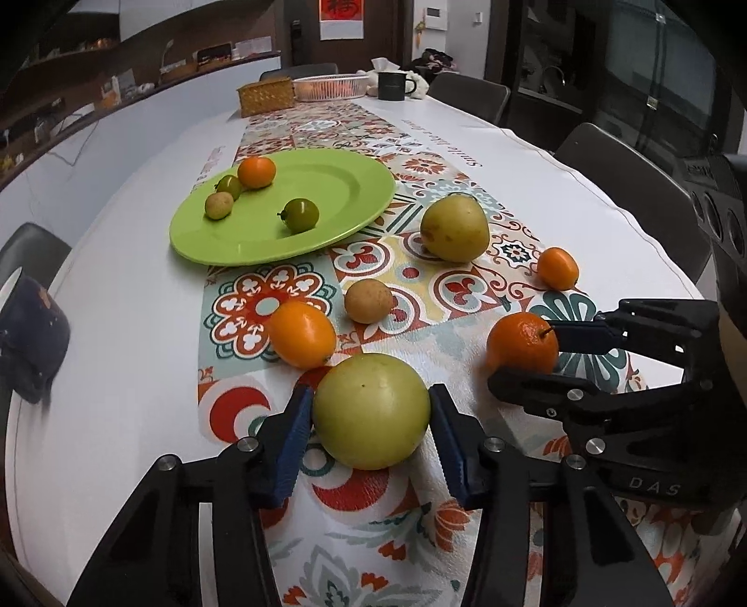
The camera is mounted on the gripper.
[request] If tape were laid horizontally from the left edge of the picture, which would it reach only using more tape, the orange kumquat or the yellow pear?
[reply] the yellow pear
[request] If you trim the photo inward from its left edge, which gets cut off first, the yellow pear or the orange kumquat?
[reply] the orange kumquat
